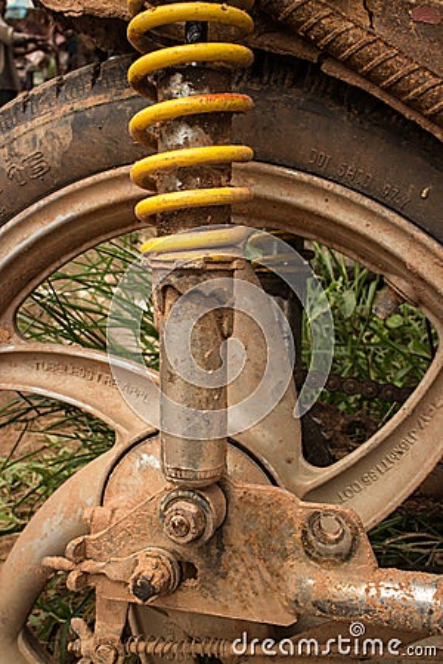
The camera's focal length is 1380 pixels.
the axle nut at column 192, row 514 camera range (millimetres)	884
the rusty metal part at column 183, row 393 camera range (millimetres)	869
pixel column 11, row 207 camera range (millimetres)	1057
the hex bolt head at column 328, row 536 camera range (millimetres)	892
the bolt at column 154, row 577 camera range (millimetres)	894
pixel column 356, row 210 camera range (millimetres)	976
